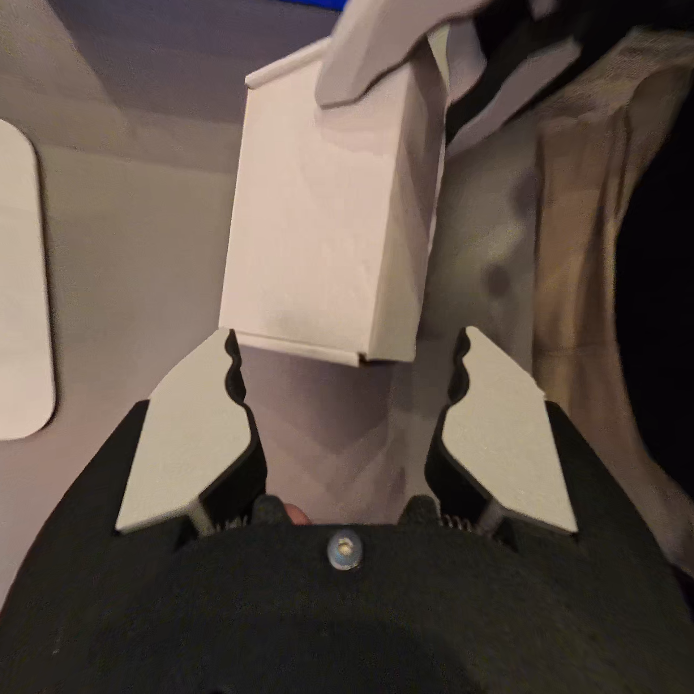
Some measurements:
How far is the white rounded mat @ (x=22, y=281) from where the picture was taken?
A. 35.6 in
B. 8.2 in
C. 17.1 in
B
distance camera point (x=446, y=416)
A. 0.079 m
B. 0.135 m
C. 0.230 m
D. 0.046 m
A
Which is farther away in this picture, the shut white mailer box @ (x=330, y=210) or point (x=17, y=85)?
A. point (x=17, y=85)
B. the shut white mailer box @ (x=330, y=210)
A
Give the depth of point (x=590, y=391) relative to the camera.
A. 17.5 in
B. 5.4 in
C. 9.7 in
C
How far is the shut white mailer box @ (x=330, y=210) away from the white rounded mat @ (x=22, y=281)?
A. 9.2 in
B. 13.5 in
A
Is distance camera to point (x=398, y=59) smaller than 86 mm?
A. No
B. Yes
A
